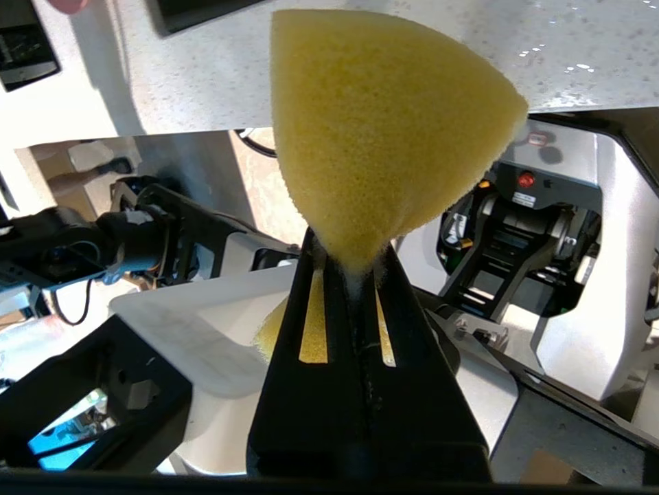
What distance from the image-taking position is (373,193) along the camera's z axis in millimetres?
92

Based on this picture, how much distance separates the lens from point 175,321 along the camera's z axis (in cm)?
30.8

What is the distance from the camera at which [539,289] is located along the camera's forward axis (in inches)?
44.04

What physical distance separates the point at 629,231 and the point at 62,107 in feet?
3.256

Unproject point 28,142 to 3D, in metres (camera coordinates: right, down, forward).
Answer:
(-0.634, -0.221, 0.892)

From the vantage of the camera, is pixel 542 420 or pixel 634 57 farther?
pixel 542 420

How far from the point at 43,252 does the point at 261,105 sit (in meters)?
0.318

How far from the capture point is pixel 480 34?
0.258m

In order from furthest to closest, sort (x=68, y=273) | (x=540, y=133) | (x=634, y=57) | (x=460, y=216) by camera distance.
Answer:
(x=460, y=216)
(x=540, y=133)
(x=68, y=273)
(x=634, y=57)

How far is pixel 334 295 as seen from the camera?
3.89 inches

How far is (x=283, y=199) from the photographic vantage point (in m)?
1.803

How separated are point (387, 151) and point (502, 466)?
37.5 centimetres

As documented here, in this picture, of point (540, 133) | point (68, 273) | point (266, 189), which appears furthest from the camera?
point (266, 189)

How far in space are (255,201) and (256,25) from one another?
1.606 m

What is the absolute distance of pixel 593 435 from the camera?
1.124 ft

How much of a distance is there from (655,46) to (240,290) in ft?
1.053

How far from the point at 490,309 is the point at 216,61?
2.305ft

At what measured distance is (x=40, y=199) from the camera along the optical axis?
107.7 cm

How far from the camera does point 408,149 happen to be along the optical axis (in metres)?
0.089

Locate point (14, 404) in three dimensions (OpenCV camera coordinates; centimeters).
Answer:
(-19.0, 9.5, 25.4)

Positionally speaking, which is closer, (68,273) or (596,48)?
(596,48)

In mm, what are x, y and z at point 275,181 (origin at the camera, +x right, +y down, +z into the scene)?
(-220, -265, 1788)
